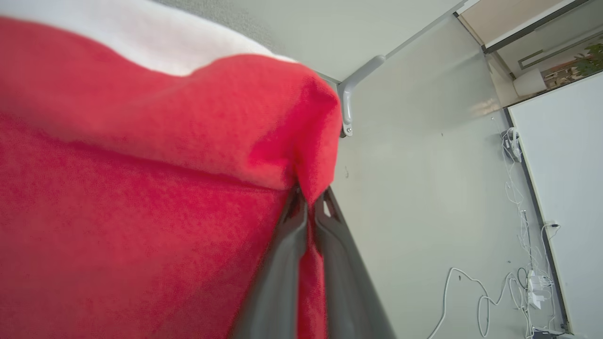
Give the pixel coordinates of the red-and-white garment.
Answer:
(141,188)

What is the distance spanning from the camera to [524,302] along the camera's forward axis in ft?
5.235

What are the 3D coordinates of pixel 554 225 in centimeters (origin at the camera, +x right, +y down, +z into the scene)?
(256.9, 58.6, 222.2)

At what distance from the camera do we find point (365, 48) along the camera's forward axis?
2.158ft

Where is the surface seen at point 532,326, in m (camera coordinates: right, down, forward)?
(1.697, 1.165, 1.586)

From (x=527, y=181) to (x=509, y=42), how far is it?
1.824 meters

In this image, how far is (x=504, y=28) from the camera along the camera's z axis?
279.3 centimetres

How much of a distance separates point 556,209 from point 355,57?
2.950m

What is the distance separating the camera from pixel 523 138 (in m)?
2.588

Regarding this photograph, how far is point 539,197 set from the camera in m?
2.369

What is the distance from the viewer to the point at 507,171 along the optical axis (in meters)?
2.111

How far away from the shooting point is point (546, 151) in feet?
7.812

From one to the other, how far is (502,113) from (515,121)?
0.173 m

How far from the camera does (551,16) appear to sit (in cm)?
244.5

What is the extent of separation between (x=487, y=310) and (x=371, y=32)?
5.079 ft

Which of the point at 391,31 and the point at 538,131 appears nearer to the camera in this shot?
the point at 391,31
